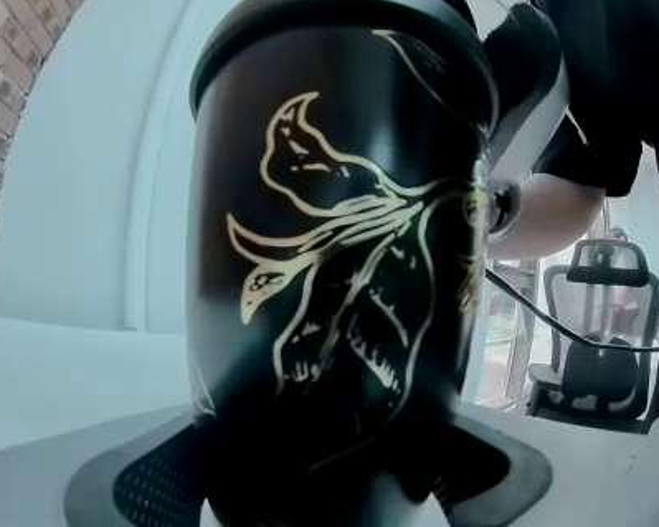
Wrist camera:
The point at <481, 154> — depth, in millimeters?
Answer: 71 millimeters.
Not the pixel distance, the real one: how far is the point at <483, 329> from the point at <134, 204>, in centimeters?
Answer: 99.8 centimeters.
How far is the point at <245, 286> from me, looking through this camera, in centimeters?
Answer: 6.3 centimeters.
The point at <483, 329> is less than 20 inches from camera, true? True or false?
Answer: False.
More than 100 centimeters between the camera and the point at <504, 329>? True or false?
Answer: True.
